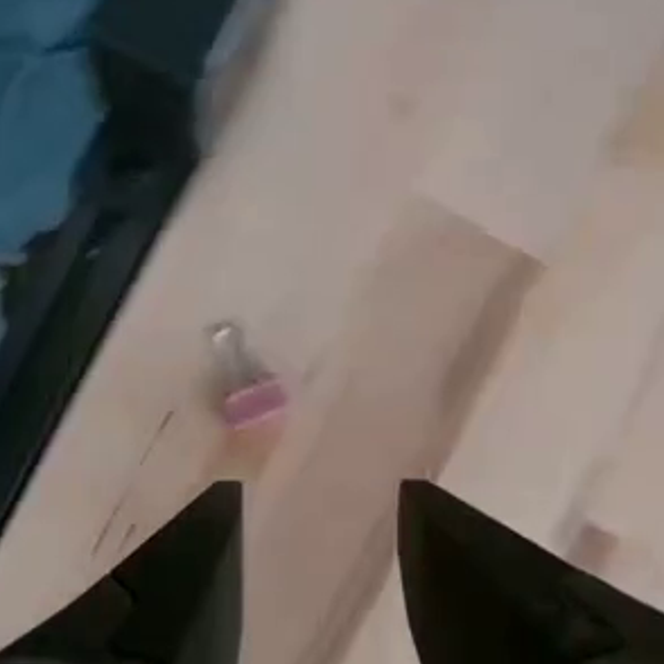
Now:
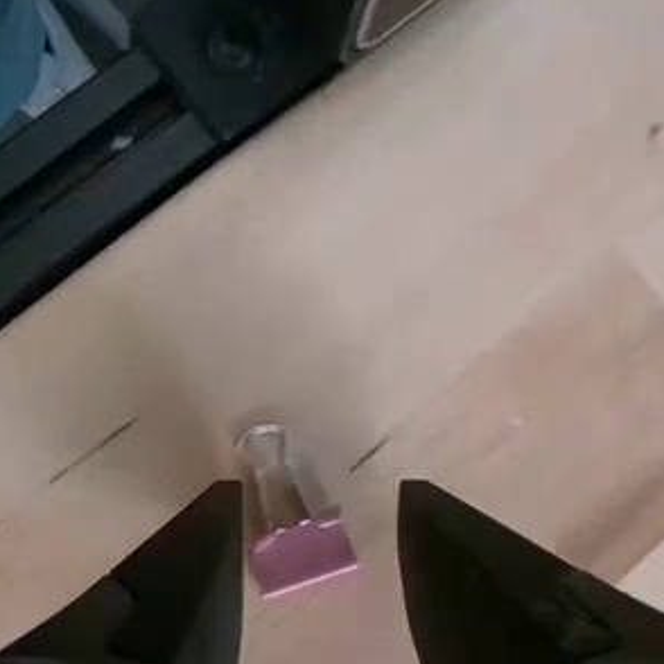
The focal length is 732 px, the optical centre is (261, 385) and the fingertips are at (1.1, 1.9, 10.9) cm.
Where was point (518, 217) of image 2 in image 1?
[346, 194]
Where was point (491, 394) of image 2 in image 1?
[368, 306]
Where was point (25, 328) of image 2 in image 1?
[95, 378]
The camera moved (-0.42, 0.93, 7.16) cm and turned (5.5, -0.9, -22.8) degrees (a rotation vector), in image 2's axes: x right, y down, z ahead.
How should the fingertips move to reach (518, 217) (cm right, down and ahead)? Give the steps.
Same point in image 1: (346, 194)
Lens distortion: small
With the camera's turn undone = (346, 194) rotated by (-5.5, 0.9, 22.8) degrees = (409, 314)
Shift in x = 409 − 518 = -109 px
Pixels from centre = 409 − 261 = 148 px
Depth = (focal length × move right − pixels from centre × move ahead) ÷ shift = (732 × (-0.42) − 148 × 7.16) ÷ (-109) = (-307.44 − 1059.68) ÷ (-109) = -1367.12 ÷ (-109) = 12.5 cm
Right of the camera = (x − centre x) × depth ÷ focal length = (518 − 261) × 12.5 ÷ 732 = 4.4 cm
Down from the camera = (y − centre y) × depth ÷ focal length = (217 − 385) × 12.5 ÷ 732 = -2.9 cm
Offset = (right, down, depth) − fingertips = (4.4, -2.9, 12.5) − (1.1, 1.9, 10.9) = (3.3, -4.8, 1.6) cm
Between the fingers? no
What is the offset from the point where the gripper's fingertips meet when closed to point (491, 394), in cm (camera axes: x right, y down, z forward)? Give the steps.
Same point in image 1: (368, 306)
Lens distortion: small
With the camera's turn undone = (368, 306) rotated by (-5.5, 0.9, 22.8) degrees = (388, 424)
Shift in x = 388 − 491 = -103 px
Pixels from centre = 388 − 261 = 127 px
Depth = (focal length × move right − pixels from centre × move ahead) ÷ shift = (732 × (-0.42) − 127 × 7.16) ÷ (-103) = (-307.44 − 909.32) ÷ (-103) = -1216.76 ÷ (-103) = 11.8 cm
Right of the camera = (x − centre x) × depth ÷ focal length = (491 − 261) × 11.8 ÷ 732 = 3.7 cm
Down from the camera = (y − centre y) × depth ÷ focal length = (394 − 385) × 11.8 ÷ 732 = 0.1 cm
Offset = (right, down, depth) − fingertips = (3.7, 0.1, 11.8) − (1.1, 1.9, 10.9) = (2.6, -1.8, 0.9) cm
Between the fingers? maybe
